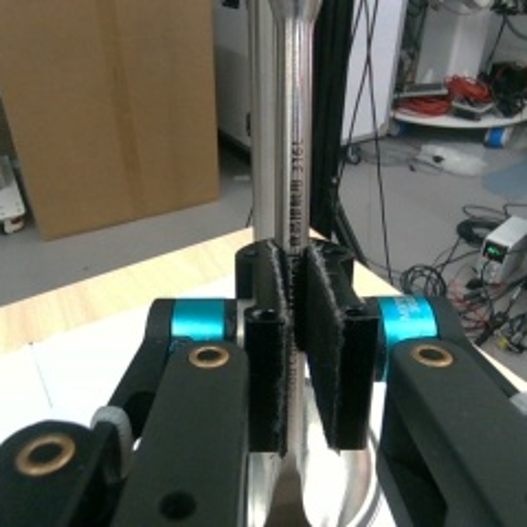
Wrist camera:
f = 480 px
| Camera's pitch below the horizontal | 30° |
